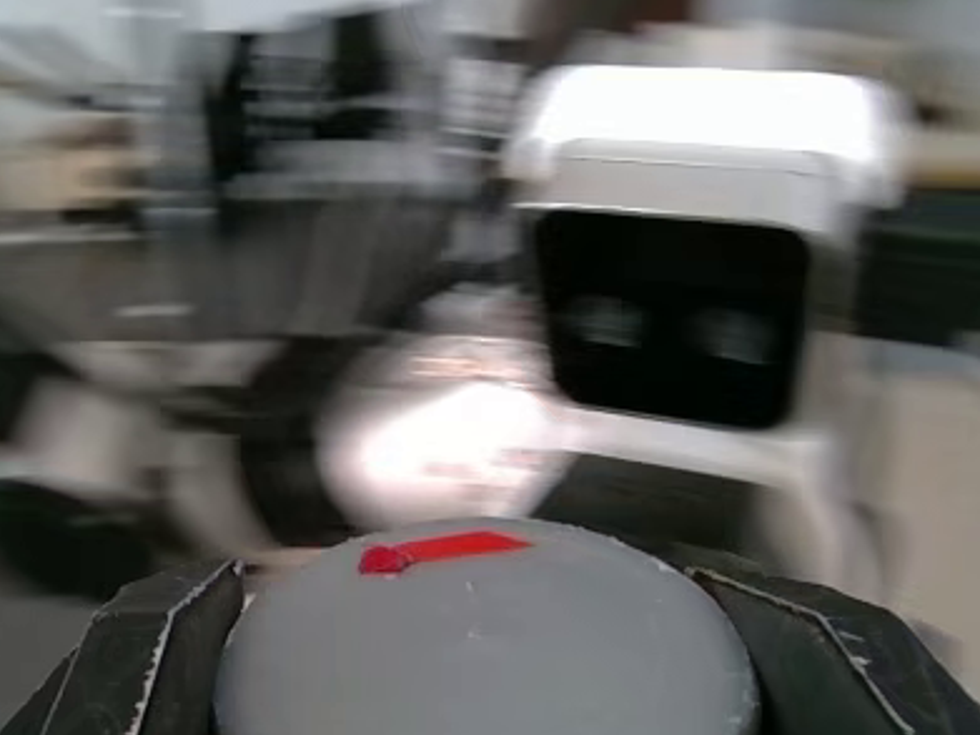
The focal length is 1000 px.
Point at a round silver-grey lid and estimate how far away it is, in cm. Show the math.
Pixel: (487, 721)
Edges: (219, 727), (755, 727)
Span in the image = 755 − 219 = 536 px
True span ≈ 4.2 cm
Depth = focal length × true span ÷ span in the image = 1000 × 4.2 ÷ 536 = 7.8 cm
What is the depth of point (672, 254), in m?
0.13
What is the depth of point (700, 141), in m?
0.12
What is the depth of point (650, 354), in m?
0.14
